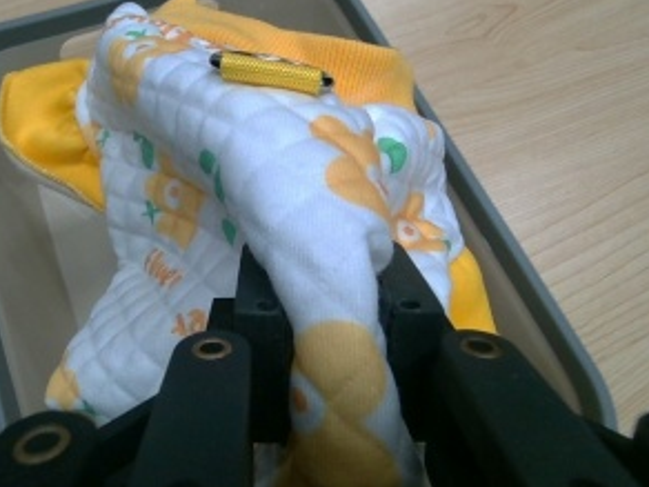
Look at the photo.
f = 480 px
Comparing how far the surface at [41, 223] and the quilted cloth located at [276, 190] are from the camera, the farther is the surface at [41, 223].
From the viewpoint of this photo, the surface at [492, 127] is 0.321 meters away.
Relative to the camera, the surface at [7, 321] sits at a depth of 0.171 meters.
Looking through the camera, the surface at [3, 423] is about 0.142 meters away.
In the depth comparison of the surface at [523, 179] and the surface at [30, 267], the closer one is the surface at [30, 267].
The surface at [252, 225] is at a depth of 0.086 meters.
